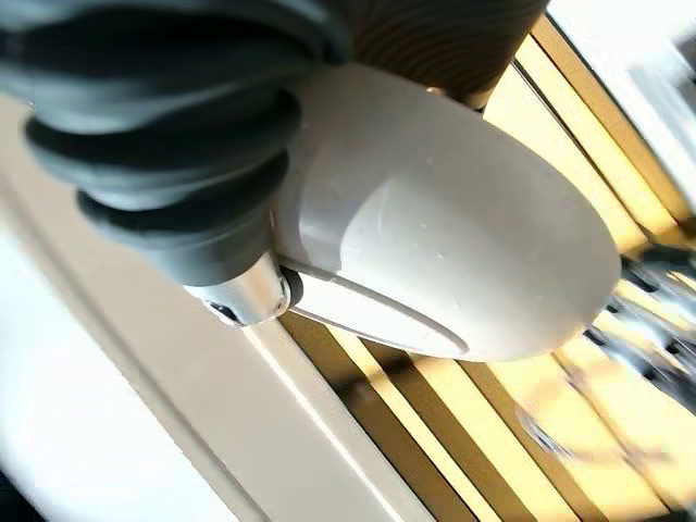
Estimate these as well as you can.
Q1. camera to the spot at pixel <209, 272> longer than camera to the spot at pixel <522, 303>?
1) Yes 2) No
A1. 2

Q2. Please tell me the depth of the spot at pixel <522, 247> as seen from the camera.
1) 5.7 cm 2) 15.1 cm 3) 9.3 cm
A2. 3

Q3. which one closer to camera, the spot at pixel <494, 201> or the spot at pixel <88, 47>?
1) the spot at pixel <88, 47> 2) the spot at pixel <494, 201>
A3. 1

